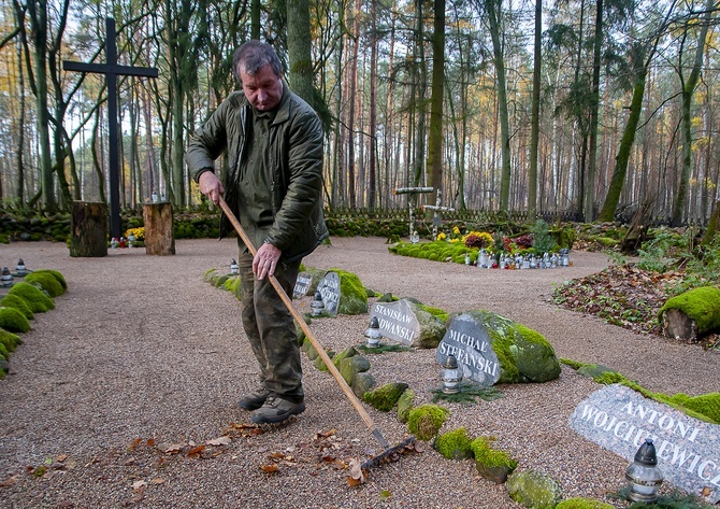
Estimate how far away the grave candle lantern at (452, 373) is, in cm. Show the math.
Edges: (451, 354), (451, 393)
Physical span ≈ 22.0 cm
Span in pixels = 393 - 354 = 39 px
Focal length ≈ 510 px
Depth = focal length × physical span / span in pixels = 510 × 22.0 / 39 = 287.7 cm
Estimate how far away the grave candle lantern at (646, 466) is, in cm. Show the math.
Edges: (645, 439), (651, 501)
Physical span ≈ 21.1 cm
Span in pixels = √((651 - 645)² + (501 - 439)²) = 62 px
Depth = focal length × physical span / span in pixels = 510 × 21.1 / 62 = 173.6 cm
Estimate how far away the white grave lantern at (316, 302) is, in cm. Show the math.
Edges: (317, 291), (317, 316)
Physical span ≈ 26.1 cm
Span in pixels = 316 - 291 = 25 px
Depth = focal length × physical span / span in pixels = 510 × 26.1 / 25 = 532.4 cm
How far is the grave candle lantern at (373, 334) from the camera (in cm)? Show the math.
Edges: (373, 316), (373, 348)
Physical span ≈ 24.0 cm
Span in pixels = 348 - 316 = 32 px
Depth = focal length × physical span / span in pixels = 510 × 24.0 / 32 = 382.5 cm
